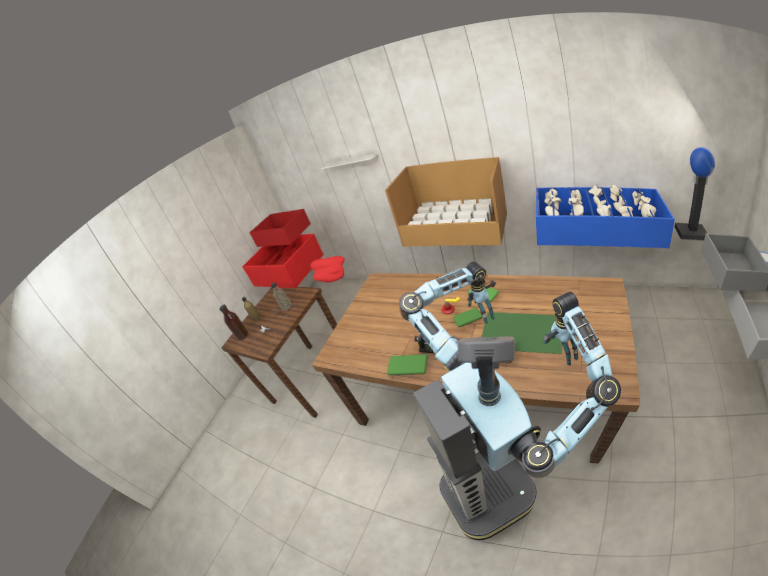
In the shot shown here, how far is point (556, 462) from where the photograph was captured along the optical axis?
0.749m

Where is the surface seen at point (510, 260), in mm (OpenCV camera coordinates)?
(1117, -243, 2818)

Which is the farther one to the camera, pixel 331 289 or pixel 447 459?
pixel 331 289

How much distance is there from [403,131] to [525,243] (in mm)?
1357

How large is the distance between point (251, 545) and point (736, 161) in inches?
171.45

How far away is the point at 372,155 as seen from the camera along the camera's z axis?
261.2 cm

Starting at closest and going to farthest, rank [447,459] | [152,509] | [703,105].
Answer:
[447,459], [703,105], [152,509]

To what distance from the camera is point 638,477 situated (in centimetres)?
132.5

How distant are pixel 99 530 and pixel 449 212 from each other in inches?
173.62

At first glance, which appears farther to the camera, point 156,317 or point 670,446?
point 156,317

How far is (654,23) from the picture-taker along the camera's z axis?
1.119 metres

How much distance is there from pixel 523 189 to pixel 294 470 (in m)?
2.682

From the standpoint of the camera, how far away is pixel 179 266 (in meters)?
2.423

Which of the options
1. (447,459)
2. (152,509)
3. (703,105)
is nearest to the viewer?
(447,459)

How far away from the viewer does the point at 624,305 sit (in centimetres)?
148.1

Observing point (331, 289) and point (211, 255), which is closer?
point (211, 255)

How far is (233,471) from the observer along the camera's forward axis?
2.185m

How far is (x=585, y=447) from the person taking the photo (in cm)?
161.8

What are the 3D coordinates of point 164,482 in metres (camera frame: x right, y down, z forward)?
(-1.908, 1.691, 2.138)

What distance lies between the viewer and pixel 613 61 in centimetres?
143.9

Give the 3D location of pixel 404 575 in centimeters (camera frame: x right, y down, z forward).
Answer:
(11.2, 157.7, 136.7)

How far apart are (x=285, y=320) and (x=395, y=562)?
5.622 ft

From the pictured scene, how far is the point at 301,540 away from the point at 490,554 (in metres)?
1.149
